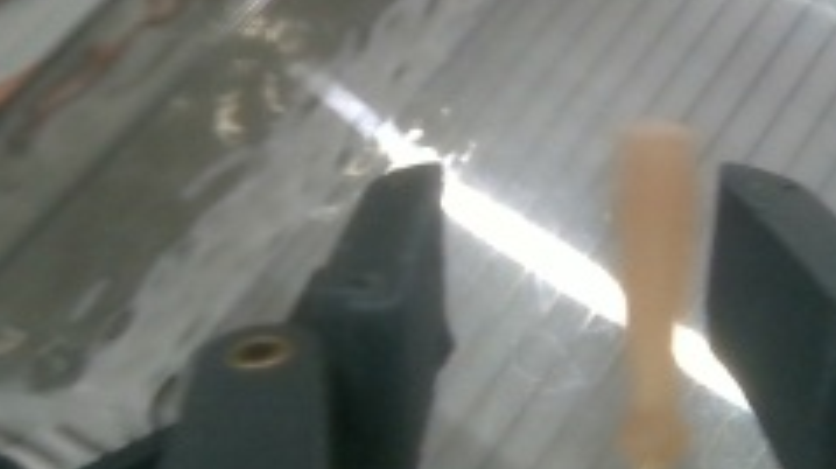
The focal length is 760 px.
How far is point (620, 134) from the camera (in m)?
0.215
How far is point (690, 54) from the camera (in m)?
0.224
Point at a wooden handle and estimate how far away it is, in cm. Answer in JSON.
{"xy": [655, 145], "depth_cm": 21.3}
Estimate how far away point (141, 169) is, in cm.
16.8
